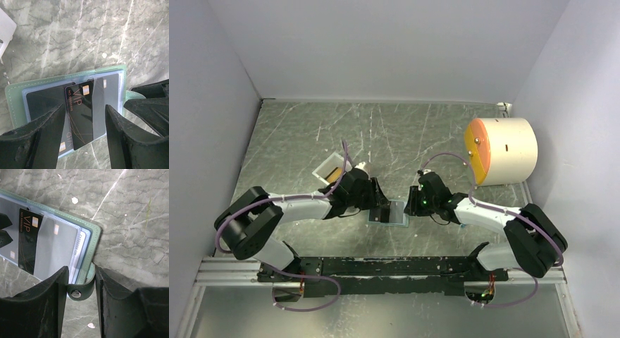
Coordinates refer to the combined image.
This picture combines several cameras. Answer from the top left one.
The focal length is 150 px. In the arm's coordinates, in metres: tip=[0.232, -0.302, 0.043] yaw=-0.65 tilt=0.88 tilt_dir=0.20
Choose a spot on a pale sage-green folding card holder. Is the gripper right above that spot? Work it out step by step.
Pale sage-green folding card holder: pixel (12, 100)
Spot straight below the gripper: (76, 101)
Gap right in the picture ≈ -0.065 m
Gap up in the picture ≈ 0.012 m
Picture right, in the arm's axes = (cos(yaw), sin(yaw)) = (cos(-0.65), sin(-0.65)) = (0.796, -0.605)
Picture up, in the arm's axes = (-sin(yaw), cos(yaw)) = (0.605, 0.796)
Move = gap right · picture right + gap up · picture up = -0.065 · (0.796, -0.605) + 0.012 · (0.605, 0.796) = (-0.044, 0.049) m
New position = tip + move = (0.232, -0.302) + (-0.044, 0.049) = (0.188, -0.253) m
Length of the move = √((-0.044)² + 0.049²) = 0.066 m
Lined up (within 0.02 m)? 0.066 ≥ 0.02, so no
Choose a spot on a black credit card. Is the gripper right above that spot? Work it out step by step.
Black credit card: pixel (81, 115)
Spot straight below the gripper: (76, 101)
Gap right in the picture ≈ 0.009 m
Gap up in the picture ≈ -0.021 m
Picture right, in the arm's axes = (cos(yaw), sin(yaw)) = (cos(-0.65), sin(-0.65)) = (0.796, -0.605)
Picture up, in the arm's axes = (-sin(yaw), cos(yaw)) = (0.605, 0.796)
Move = gap right · picture right + gap up · picture up = 0.009 · (0.796, -0.605) + (-0.021) · (0.605, 0.796) = (-0.006, -0.022) m
New position = tip + move = (0.232, -0.302) + (-0.006, -0.022) = (0.226, -0.324) m
Length of the move = √((-0.006)² + (-0.022)²) = 0.023 m
Lined up (within 0.02 m)? 0.023 ≥ 0.02, so no
